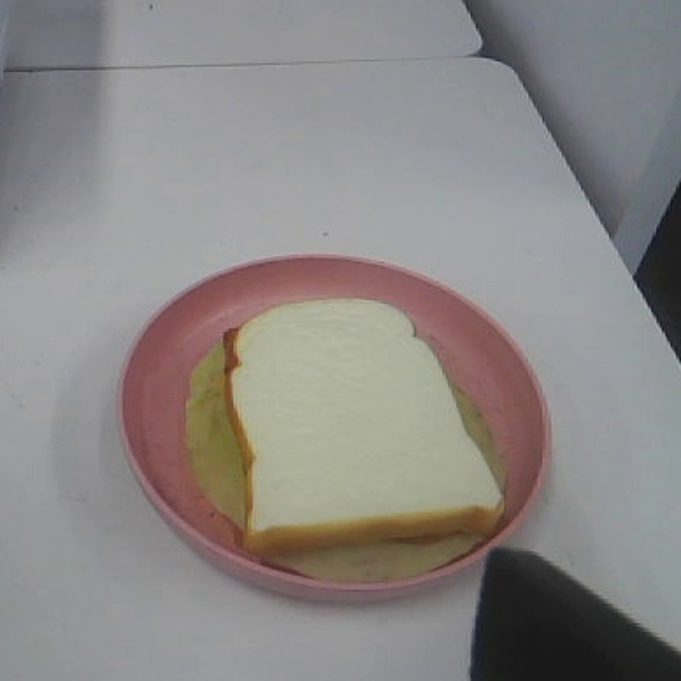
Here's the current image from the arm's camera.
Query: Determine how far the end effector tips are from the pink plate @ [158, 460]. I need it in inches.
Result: 11.9 in
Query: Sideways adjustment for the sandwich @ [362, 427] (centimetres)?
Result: 6.9 cm to the right
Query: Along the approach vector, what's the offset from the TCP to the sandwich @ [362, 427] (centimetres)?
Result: 25.3 cm
